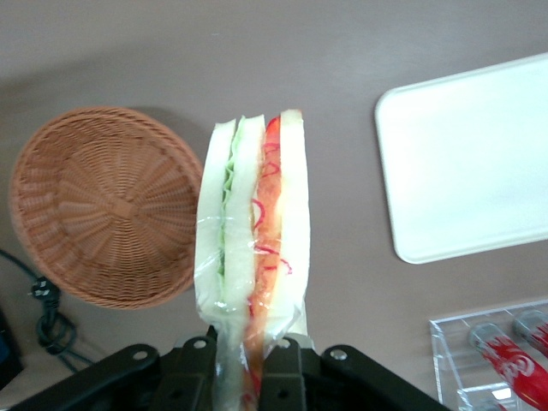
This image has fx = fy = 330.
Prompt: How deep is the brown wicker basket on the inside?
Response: 4.4 cm.

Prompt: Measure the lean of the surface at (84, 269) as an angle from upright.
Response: 34 deg.

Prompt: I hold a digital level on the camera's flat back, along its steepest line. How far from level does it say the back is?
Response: 14 deg.

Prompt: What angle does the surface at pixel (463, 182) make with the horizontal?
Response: 0 deg.

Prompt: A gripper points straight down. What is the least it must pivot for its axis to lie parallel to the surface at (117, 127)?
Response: 30 deg.

